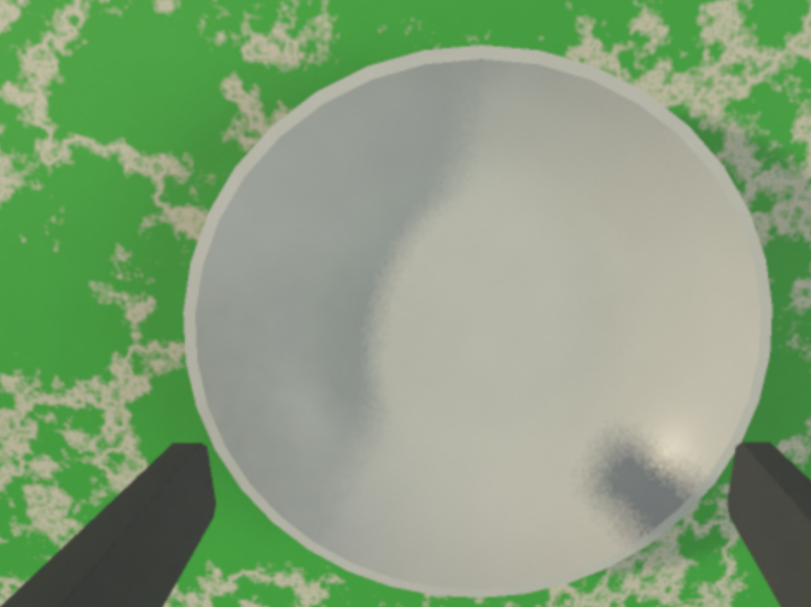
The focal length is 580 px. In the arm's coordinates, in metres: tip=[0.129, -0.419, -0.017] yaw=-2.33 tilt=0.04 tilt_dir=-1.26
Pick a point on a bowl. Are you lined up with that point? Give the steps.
Bowl: pixel (478, 320)
Where the gripper would land: (466, 346)
Gap right in the picture ≈ 0.003 m
Gap up in the picture ≈ 0.008 m
Picture right, in the arm's axes = (cos(yaw), sin(yaw)) = (cos(-2.33), sin(-2.33)) = (-0.688, -0.725)
Picture up, in the arm's axes = (-sin(yaw), cos(yaw)) = (0.725, -0.688)
Move = gap right × picture right + gap up × picture up = 0.003 × (-0.688, -0.725) + 0.008 × (0.725, -0.688) = (0.004, -0.008) m
Target = tip + move = (0.129, -0.419) + (0.004, -0.008) = (0.133, -0.427) m
Length of the move = √(0.004² + (-0.008)²) = 0.009 m
Lined up (within 0.02 m)? 0.009 < 0.02, so yes
